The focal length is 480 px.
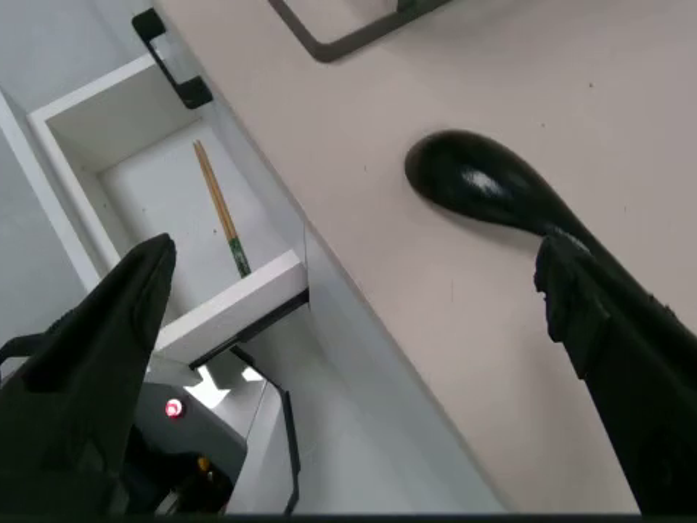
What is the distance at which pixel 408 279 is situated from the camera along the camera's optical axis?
0.695 feet

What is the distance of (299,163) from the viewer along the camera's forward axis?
225 millimetres

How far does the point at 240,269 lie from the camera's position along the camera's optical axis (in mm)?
630

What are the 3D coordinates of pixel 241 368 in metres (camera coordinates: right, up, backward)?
(-0.167, -0.166, -0.724)

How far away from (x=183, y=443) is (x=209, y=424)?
5.0 cm

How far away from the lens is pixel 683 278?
0.729ft

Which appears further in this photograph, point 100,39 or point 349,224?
point 100,39

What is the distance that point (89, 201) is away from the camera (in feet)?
1.703

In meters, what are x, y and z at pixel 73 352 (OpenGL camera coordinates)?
(-0.050, -0.017, -0.083)

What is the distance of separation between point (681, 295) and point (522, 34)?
0.503 feet

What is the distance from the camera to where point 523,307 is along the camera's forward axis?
0.212 m

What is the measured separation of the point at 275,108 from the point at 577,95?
0.155 metres

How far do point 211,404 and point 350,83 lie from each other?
1.969ft

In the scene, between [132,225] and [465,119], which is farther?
[132,225]

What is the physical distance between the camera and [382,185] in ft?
0.735

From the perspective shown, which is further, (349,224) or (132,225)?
(132,225)

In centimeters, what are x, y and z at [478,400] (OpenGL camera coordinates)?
(5.3, -5.8, -19.9)

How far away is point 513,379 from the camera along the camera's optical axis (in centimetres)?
20.3

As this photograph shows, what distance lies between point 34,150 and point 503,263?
0.504m

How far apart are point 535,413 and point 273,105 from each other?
0.605ft

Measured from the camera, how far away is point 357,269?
21.1 centimetres

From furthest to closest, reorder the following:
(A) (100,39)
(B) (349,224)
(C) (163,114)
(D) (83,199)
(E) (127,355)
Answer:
1. (A) (100,39)
2. (C) (163,114)
3. (D) (83,199)
4. (B) (349,224)
5. (E) (127,355)

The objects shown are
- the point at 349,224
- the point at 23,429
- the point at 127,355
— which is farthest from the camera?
the point at 349,224
